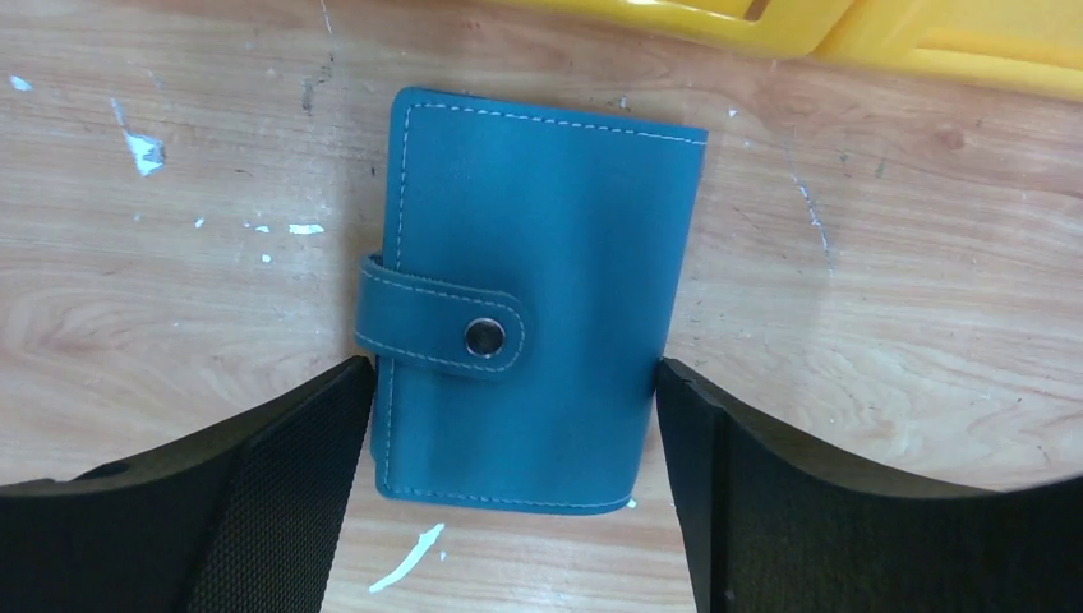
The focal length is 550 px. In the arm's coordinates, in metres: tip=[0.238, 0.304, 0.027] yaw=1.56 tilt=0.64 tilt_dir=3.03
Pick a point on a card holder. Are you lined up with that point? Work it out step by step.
Card holder: pixel (520, 277)
Where the gripper would land if lowered straight down: (514, 375)
Error right in the image ≈ 0.002 m
Error up in the image ≈ 0.029 m
Image right, in the arm's axes = (cos(yaw), sin(yaw)) = (cos(1.56), sin(1.56)) = (0.011, 1.000)
Image up, in the arm's axes = (-sin(yaw), cos(yaw)) = (-1.000, 0.011)
Move = error right × image right + error up × image up = 0.002 × (0.011, 1.000) + 0.029 × (-1.000, 0.011) = (-0.029, 0.002) m
Goal = tip + move = (0.238, 0.304) + (-0.029, 0.002) = (0.209, 0.306) m
Length of the move = √((-0.029)² + 0.002²) = 0.029 m
Lined up (within 0.02 m)? 0.029 ≥ 0.02, so no
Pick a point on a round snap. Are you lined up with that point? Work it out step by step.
Round snap: pixel (483, 331)
Where the gripper would land if lowered straight down: (514, 375)
Error right in the image ≈ -0.007 m
Error up in the image ≈ 0.018 m
Image right, in the arm's axes = (cos(yaw), sin(yaw)) = (cos(1.56), sin(1.56)) = (0.011, 1.000)
Image up, in the arm's axes = (-sin(yaw), cos(yaw)) = (-1.000, 0.011)
Move = error right × image right + error up × image up = -0.007 × (0.011, 1.000) + 0.018 × (-1.000, 0.011) = (-0.018, -0.007) m
Goal = tip + move = (0.238, 0.304) + (-0.018, -0.007) = (0.220, 0.297) m
Length of the move = √((-0.018)² + (-0.007)²) = 0.019 m
Lined up (within 0.02 m)? 0.019 < 0.02, so yes
